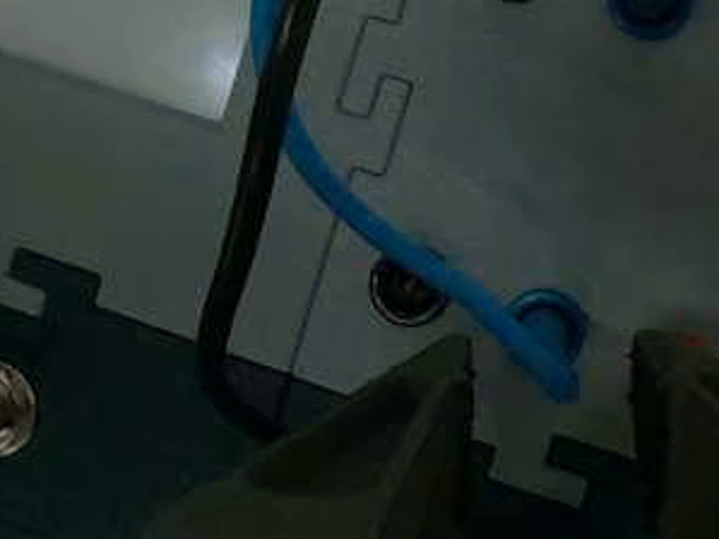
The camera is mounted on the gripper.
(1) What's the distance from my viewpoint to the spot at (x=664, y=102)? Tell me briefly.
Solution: The spot at (x=664, y=102) is at a depth of 15.8cm.
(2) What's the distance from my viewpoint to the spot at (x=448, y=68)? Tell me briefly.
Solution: The spot at (x=448, y=68) is at a depth of 16.6cm.
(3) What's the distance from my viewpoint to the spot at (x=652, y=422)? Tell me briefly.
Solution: The spot at (x=652, y=422) is at a depth of 12.7cm.
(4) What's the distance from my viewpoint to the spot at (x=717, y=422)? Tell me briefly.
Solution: The spot at (x=717, y=422) is at a depth of 10.0cm.
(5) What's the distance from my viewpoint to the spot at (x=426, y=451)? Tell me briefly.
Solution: The spot at (x=426, y=451) is at a depth of 9.9cm.
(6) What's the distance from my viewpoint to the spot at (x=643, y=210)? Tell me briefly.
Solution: The spot at (x=643, y=210) is at a depth of 16.1cm.
